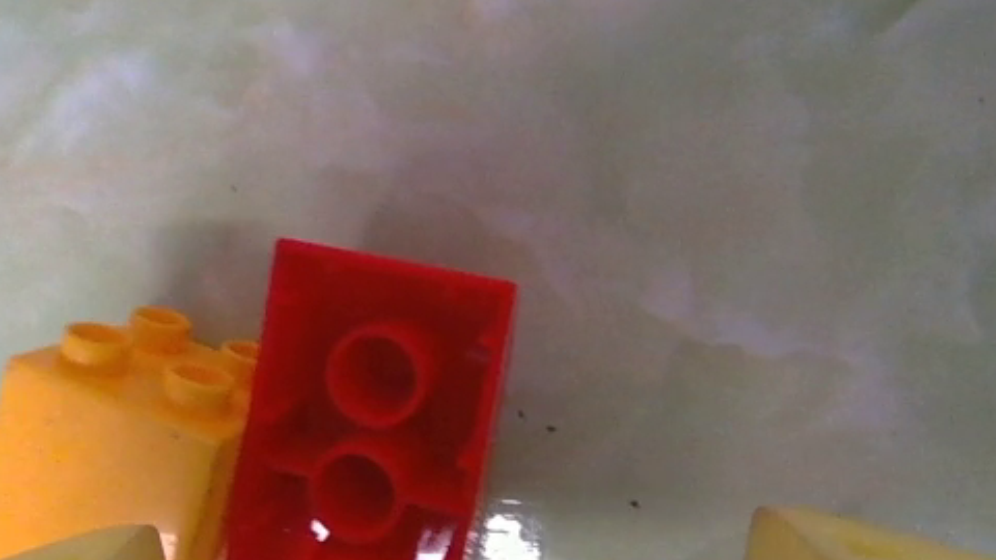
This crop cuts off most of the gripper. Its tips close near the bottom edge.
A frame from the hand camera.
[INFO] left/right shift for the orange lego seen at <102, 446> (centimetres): left: 4.4
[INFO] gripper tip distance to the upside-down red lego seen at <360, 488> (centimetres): 1.9
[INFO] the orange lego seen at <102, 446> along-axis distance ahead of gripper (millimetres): 12
